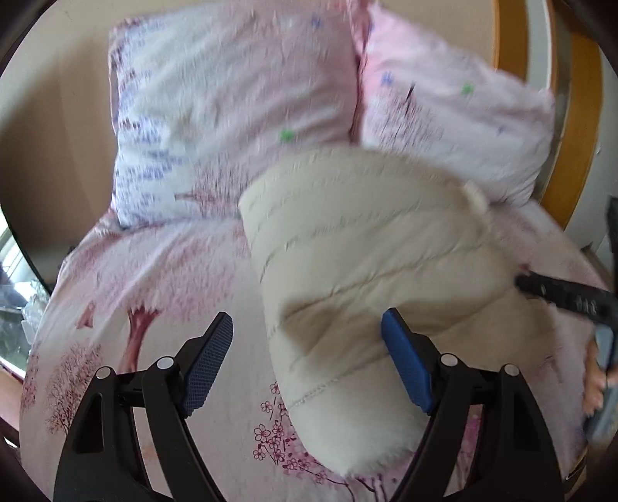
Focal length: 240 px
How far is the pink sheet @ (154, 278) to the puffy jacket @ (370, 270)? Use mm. 252 millimeters.
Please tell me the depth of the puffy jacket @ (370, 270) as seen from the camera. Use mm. 134 millimeters.
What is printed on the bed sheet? The bed sheet is printed with trees and blossoms.
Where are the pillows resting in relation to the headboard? The pillows are on the bed, in front of the headboard.
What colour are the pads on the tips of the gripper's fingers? The pads on the gripper's fingertips are blue.
